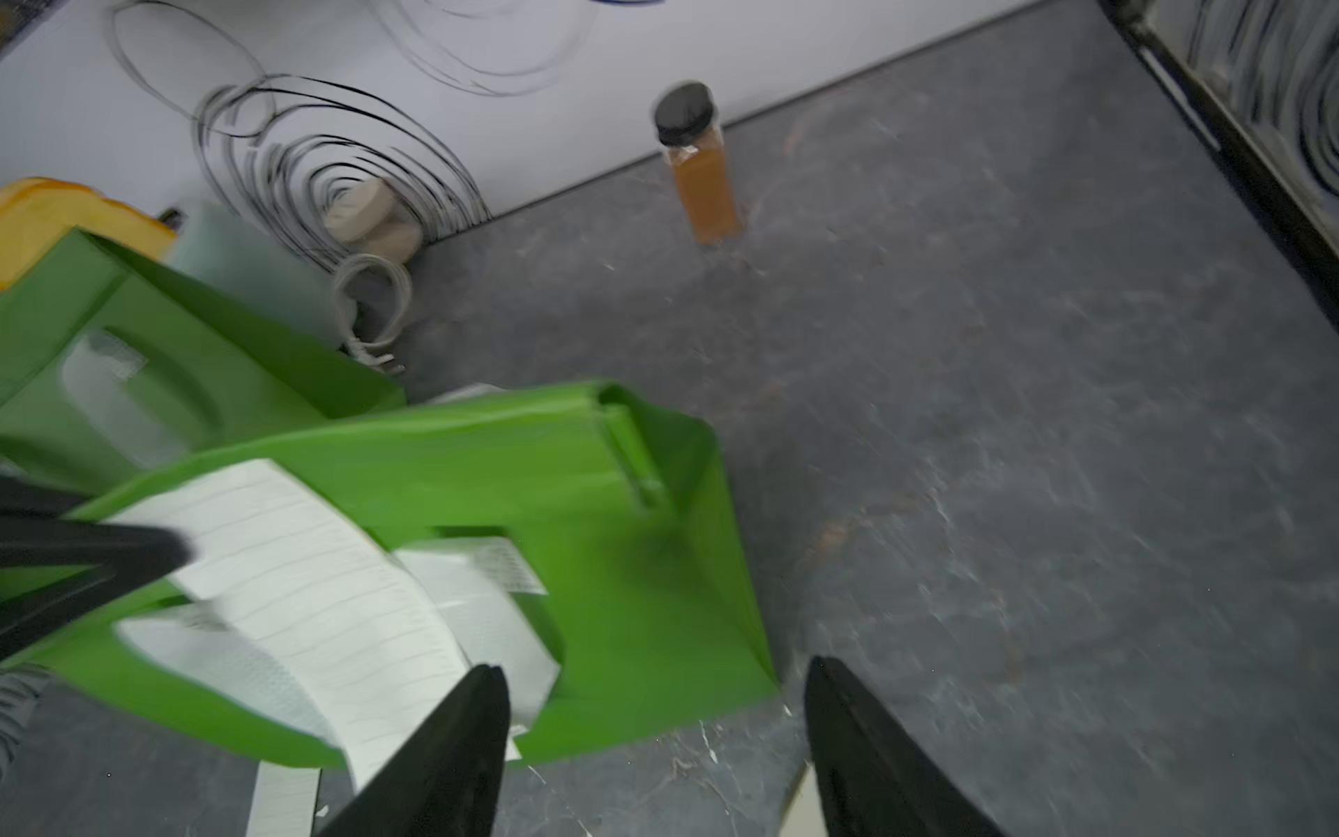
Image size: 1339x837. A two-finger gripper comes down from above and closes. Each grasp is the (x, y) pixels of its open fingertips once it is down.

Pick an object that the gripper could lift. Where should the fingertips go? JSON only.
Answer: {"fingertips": [[653, 165], [735, 123]]}

